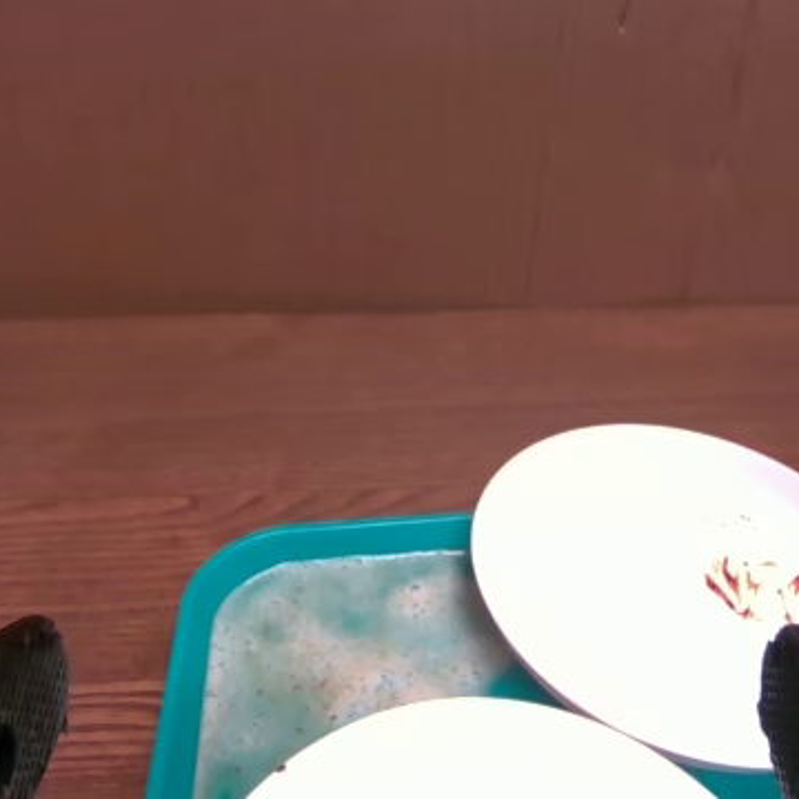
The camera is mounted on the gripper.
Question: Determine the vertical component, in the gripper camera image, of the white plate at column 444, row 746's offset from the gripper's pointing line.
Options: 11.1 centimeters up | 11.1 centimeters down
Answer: 11.1 centimeters down

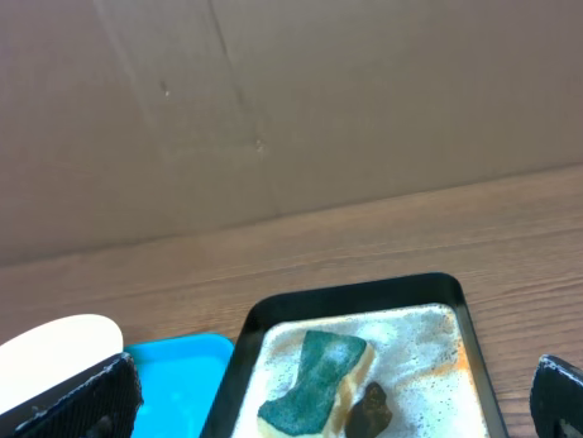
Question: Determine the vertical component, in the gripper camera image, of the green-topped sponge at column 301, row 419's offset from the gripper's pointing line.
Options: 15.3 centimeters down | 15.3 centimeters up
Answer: 15.3 centimeters down

